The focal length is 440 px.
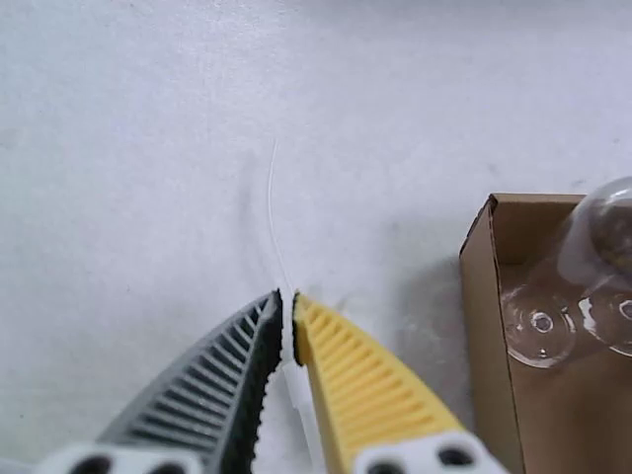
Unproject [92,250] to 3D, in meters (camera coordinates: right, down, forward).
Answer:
(-0.106, 0.006, 0.210)

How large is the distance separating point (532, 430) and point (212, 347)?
0.146m

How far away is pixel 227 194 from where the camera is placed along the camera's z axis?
0.739ft

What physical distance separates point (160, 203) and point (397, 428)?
0.176 meters

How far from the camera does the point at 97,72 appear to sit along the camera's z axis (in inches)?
10.30

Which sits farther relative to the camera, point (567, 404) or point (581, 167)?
point (581, 167)

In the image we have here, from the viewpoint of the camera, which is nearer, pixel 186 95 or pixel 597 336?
pixel 597 336

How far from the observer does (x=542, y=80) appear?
0.266m

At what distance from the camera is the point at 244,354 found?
10.3cm

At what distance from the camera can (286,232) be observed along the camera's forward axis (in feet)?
0.706

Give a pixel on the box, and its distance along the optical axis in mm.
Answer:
(484, 286), 178 mm

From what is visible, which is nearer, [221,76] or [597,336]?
[597,336]

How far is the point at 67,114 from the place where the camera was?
24.7 centimetres

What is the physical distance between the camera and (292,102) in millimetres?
254

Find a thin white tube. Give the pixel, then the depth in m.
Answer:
(271,218), 0.219 m

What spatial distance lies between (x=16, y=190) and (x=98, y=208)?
0.045 metres

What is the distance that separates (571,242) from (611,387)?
0.087 metres

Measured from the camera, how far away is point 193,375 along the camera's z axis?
95mm

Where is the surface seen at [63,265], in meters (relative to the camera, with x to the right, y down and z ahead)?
(-0.117, 0.012, 0.207)
